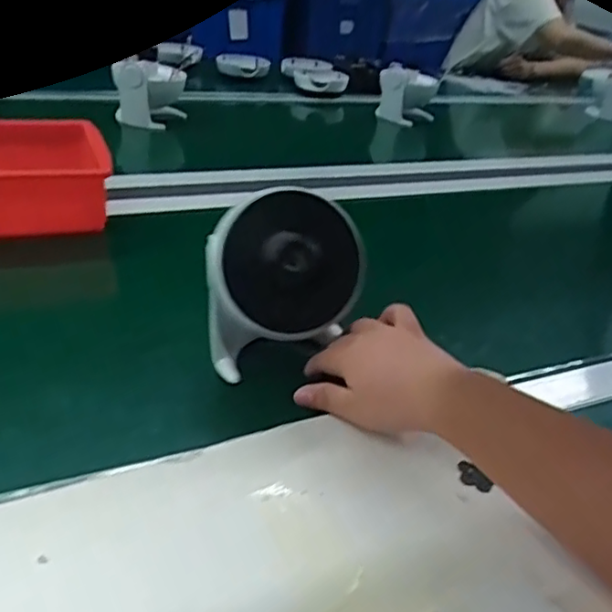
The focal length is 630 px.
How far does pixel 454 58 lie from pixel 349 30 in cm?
87.1

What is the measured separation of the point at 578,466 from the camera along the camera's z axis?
34.1 centimetres

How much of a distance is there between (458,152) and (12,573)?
1912mm

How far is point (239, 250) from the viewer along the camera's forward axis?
0.46 m

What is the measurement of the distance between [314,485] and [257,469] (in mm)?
37

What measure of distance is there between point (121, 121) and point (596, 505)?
3.084 feet

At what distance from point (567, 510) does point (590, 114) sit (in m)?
1.51

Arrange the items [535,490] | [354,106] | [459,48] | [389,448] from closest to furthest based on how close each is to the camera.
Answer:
[535,490] → [389,448] → [354,106] → [459,48]

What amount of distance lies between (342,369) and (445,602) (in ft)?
0.58

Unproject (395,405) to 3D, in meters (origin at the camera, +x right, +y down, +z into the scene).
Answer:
(0.058, 0.064, 0.410)

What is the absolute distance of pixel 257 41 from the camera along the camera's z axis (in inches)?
98.62

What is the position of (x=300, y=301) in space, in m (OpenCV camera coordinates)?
(-0.004, -0.003, 0.464)

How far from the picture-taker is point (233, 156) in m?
1.46

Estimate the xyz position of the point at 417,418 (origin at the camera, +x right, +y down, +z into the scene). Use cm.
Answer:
(7.1, 7.1, 40.1)

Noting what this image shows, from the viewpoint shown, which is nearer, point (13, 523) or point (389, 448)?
point (13, 523)

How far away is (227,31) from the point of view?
246.9 centimetres

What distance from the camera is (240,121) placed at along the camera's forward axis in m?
1.42

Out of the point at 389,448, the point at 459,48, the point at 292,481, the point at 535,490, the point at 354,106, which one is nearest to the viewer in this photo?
the point at 535,490

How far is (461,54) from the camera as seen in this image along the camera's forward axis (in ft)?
6.33

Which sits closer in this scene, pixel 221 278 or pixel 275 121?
pixel 221 278

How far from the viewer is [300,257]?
18.21 inches

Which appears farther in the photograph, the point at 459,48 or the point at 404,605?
the point at 459,48

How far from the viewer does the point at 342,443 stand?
1.389 feet
